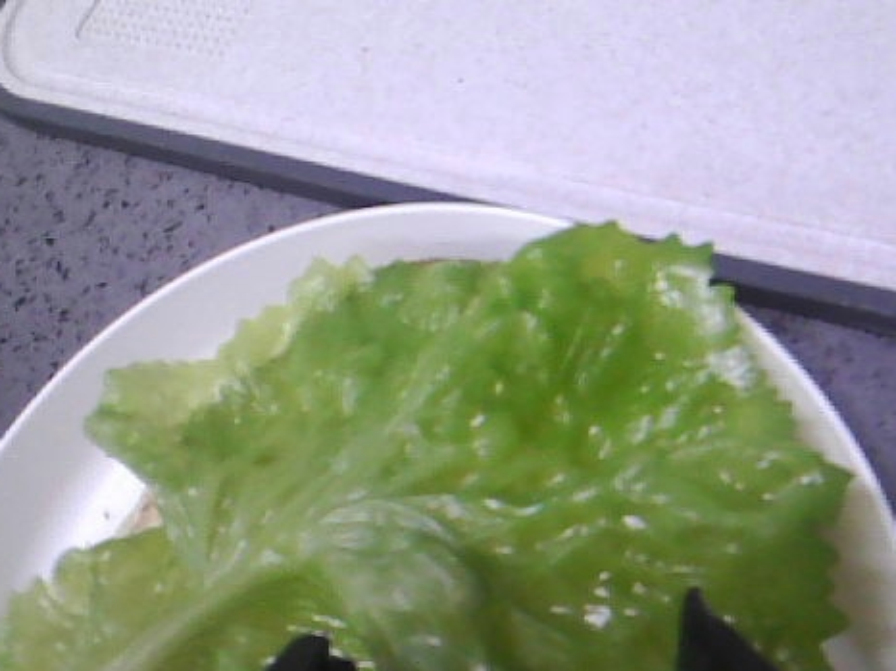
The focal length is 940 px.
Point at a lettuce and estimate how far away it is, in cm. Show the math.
Location: (497, 425)
Edge pixels: (52, 573), (833, 573)
Size in the image = 833 - 52 = 781 px
Real size ≈ 13.3 cm
Distance = focal length × real size / size in the image = 940 × 13.3 / 781 = 16.0 cm
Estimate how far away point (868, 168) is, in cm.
19.2
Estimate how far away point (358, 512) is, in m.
0.149
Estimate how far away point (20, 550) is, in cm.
20.0
